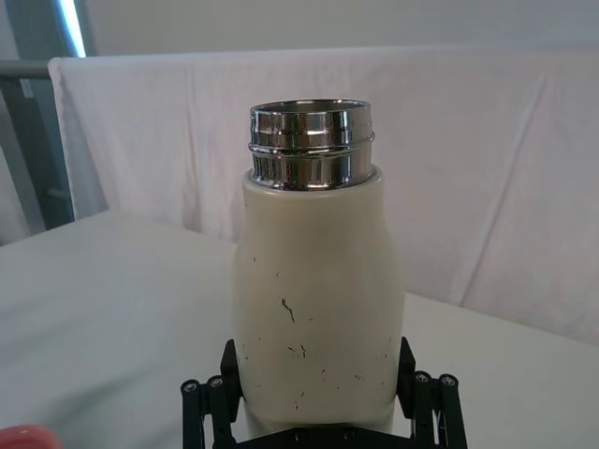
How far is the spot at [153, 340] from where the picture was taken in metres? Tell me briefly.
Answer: The camera is 0.416 m from the spot at [153, 340].
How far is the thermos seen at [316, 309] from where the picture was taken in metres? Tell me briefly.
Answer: The camera is 0.123 m from the thermos seen at [316, 309].
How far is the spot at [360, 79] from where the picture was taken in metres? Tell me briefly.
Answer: The camera is 0.496 m from the spot at [360, 79].
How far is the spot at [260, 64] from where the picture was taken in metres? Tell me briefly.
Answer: The camera is 0.572 m from the spot at [260, 64].
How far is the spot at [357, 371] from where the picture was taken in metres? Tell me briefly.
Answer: The camera is 0.135 m from the spot at [357, 371].
